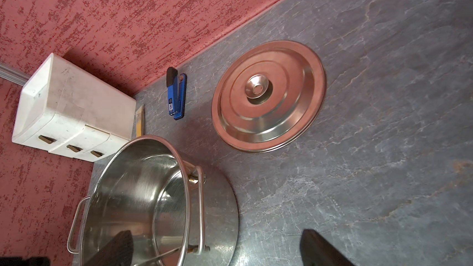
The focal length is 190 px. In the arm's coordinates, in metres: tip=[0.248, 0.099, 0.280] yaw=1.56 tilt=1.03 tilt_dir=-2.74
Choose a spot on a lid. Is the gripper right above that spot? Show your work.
Lid: at (269, 94)
Where the gripper would land: (309, 234)
Error right in the picture ≈ -0.025 m
Error up in the picture ≈ 0.251 m
Picture right, in the arm's axes = (cos(yaw), sin(yaw)) = (cos(1.56), sin(1.56)) = (0.011, 1.000)
Picture up, in the arm's axes = (-sin(yaw), cos(yaw)) = (-1.000, 0.011)
Move = error right × picture right + error up × picture up = -0.025 × (0.011, 1.000) + 0.251 × (-1.000, 0.011) = (-0.251, -0.022) m
New position = tip + move = (0.248, 0.099) + (-0.251, -0.022) = (-0.003, 0.077) m
Length of the move = √((-0.251)² + (-0.022)²) = 0.252 m
Lined up (within 0.02 m)? 0.252 ≥ 0.02, so no
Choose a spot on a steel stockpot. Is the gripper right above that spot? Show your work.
Steel stockpot: at (160, 196)
Where the gripper would land: (309, 234)
Error right in the picture ≈ -0.337 m
Error up in the picture ≈ 0.079 m
Picture right, in the arm's axes = (cos(yaw), sin(yaw)) = (cos(1.56), sin(1.56)) = (0.011, 1.000)
Picture up, in the arm's axes = (-sin(yaw), cos(yaw)) = (-1.000, 0.011)
Move = error right × picture right + error up × picture up = -0.337 × (0.011, 1.000) + 0.079 × (-1.000, 0.011) = (-0.083, -0.336) m
New position = tip + move = (0.248, 0.099) + (-0.083, -0.336) = (0.165, -0.237) m
Length of the move = √((-0.083)² + (-0.336)²) = 0.346 m
Lined up (within 0.02 m)? 0.346 ≥ 0.02, so no
